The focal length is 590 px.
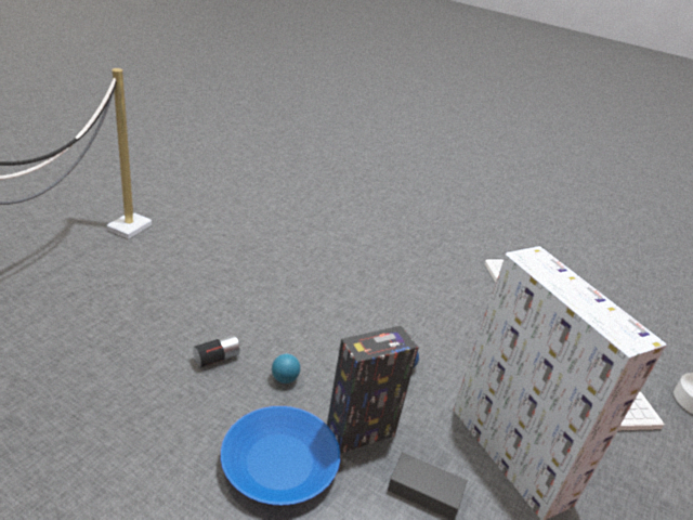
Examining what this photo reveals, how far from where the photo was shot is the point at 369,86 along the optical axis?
2141mm

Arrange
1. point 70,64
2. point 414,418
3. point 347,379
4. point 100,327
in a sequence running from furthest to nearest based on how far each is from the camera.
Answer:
point 70,64
point 100,327
point 414,418
point 347,379

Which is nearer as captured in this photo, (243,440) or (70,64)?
(243,440)

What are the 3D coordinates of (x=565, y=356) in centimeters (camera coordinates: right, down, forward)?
(24.5, 10.8, 66.3)

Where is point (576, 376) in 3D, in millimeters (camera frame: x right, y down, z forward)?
(253, 128, 653)

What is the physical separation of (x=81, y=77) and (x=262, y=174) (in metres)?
0.808

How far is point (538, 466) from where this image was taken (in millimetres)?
730

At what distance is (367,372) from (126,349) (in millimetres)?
398

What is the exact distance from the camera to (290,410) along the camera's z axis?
80.7cm

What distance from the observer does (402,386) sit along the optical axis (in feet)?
2.498

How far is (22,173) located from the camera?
35.02 inches

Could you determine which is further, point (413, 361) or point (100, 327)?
point (100, 327)

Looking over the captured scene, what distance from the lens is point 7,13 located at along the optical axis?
230.0 cm

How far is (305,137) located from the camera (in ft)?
5.472

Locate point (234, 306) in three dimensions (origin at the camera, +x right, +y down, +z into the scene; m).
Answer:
(-0.191, 0.078, 1.010)

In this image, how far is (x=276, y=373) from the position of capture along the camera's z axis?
85.5 centimetres

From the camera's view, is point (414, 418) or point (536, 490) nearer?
point (536, 490)

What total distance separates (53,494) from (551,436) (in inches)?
22.97

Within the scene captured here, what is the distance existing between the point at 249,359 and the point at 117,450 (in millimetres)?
232

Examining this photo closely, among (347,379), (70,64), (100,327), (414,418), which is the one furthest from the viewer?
(70,64)

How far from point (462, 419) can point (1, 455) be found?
601mm

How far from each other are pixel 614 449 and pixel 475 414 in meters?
0.215

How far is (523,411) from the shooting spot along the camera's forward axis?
73.9 centimetres
